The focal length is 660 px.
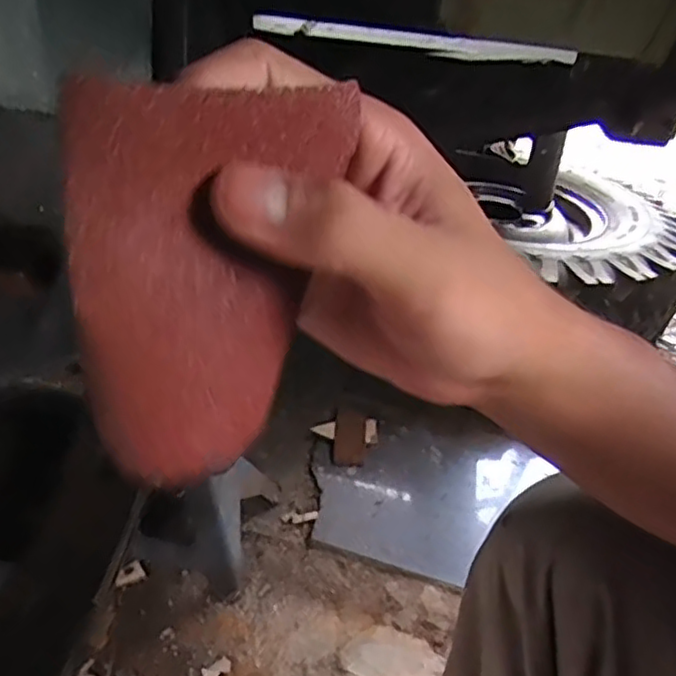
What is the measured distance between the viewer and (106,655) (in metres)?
0.732

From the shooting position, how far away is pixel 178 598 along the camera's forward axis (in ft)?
2.601

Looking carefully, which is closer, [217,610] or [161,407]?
[161,407]

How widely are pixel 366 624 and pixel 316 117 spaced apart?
74.2 centimetres

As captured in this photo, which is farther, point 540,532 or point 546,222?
point 546,222

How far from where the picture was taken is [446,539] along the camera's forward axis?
0.862 meters

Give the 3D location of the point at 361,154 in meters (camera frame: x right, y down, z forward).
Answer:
(0.006, -0.047, 0.172)

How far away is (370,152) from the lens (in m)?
0.172

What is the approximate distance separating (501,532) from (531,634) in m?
0.053

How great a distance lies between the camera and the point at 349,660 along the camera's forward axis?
748 mm

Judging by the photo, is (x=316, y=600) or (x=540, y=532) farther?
(x=316, y=600)

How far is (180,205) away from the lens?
0.141m

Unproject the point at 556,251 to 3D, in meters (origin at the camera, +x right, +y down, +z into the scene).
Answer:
(0.375, -0.149, 1.142)

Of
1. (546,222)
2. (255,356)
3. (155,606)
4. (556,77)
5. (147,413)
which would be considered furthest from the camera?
(546,222)

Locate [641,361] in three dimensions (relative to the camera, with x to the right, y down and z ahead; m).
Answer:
(0.109, 0.008, 0.238)

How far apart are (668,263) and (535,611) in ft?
3.335

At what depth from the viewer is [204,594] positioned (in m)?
0.798

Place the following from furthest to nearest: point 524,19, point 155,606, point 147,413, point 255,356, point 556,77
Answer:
1. point 155,606
2. point 556,77
3. point 524,19
4. point 255,356
5. point 147,413

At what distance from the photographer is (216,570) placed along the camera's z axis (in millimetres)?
808

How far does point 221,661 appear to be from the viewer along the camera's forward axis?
738 mm

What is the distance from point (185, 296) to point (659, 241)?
50.01 inches

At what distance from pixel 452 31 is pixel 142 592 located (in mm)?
699

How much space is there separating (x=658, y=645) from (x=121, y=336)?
28.0cm
